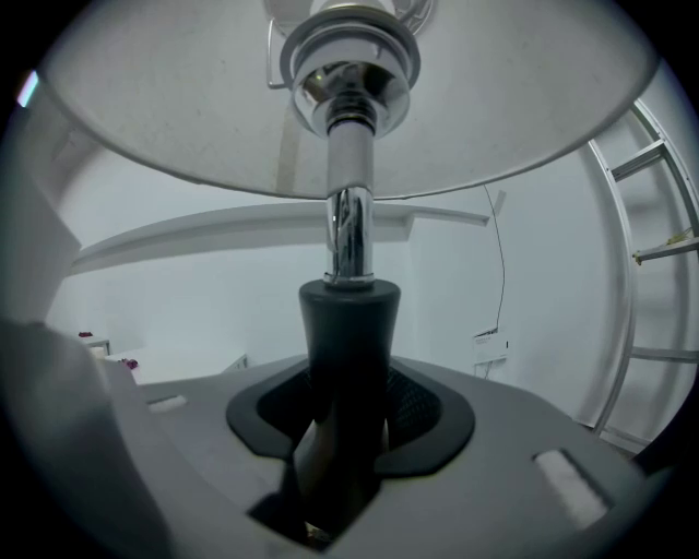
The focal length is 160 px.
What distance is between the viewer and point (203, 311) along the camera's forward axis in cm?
67.6

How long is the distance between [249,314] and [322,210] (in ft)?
2.064

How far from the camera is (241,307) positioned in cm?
72.1

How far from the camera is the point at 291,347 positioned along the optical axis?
746 mm

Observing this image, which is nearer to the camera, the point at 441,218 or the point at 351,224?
the point at 351,224

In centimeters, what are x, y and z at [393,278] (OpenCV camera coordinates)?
(23.1, 2.5, 88.7)

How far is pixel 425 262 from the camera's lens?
88.1cm

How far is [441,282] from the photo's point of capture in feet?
2.869

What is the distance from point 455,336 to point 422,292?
1.141 ft

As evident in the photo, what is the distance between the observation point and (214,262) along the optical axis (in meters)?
0.713

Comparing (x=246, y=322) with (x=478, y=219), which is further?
(x=478, y=219)

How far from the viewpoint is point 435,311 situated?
2.809 feet

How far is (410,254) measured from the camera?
3.020ft

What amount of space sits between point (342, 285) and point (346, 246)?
16 mm

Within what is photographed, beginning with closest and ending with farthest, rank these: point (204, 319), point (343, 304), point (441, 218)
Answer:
point (343, 304), point (204, 319), point (441, 218)

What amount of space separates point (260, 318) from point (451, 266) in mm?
1079

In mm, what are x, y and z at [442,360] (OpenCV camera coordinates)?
(527, 501, 818)
